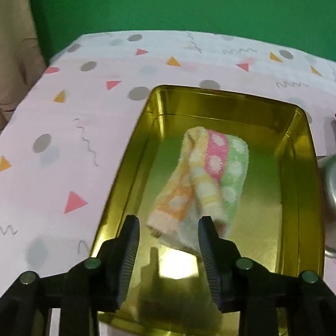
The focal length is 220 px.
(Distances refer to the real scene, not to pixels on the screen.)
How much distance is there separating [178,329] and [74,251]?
0.121 meters

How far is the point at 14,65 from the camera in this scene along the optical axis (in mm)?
342

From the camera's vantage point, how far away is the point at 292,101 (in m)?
0.280

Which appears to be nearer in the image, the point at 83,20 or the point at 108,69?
the point at 108,69

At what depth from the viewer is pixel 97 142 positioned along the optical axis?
10.14 inches

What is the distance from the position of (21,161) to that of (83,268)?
0.812 ft

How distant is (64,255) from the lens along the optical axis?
0.189 metres

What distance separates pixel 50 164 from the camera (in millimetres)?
246

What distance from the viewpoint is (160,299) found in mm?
167

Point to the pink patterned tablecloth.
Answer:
(35, 173)

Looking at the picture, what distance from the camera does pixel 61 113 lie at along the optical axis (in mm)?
293

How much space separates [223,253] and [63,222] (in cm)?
17.9

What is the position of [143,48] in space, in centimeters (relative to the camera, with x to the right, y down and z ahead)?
(-4.7, -22.5, 37.1)

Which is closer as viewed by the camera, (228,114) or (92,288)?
(92,288)

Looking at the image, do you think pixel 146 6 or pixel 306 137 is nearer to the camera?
pixel 306 137

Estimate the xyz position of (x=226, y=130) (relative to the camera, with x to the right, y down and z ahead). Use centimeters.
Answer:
(6.9, -4.5, 25.2)

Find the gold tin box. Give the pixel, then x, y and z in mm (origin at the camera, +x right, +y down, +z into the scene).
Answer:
(300, 180), at (134, 13, 194)

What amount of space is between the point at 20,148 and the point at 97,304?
28.3cm

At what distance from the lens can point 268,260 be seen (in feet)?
0.580
